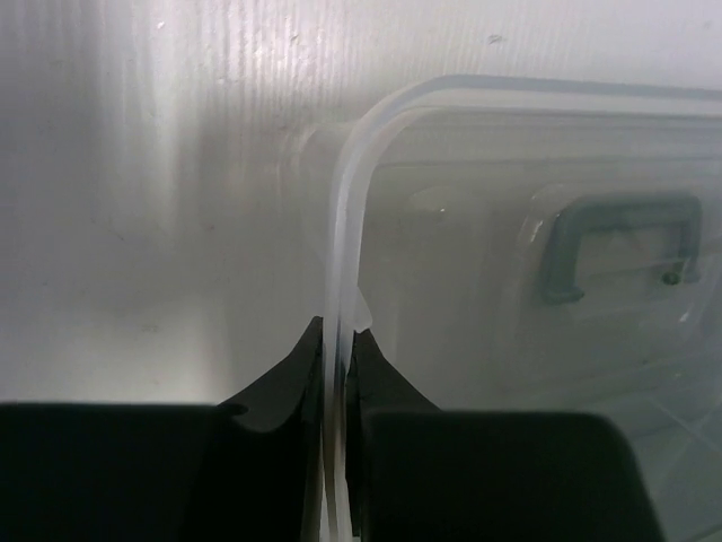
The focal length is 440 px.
- range the point at (227,307) to the translucent lid at (339,226) (cm): 6
- shallower of the point at (132,269) and the point at (1,175): point at (1,175)
- measured depth of the translucent lid at (339,226) (cm): 19
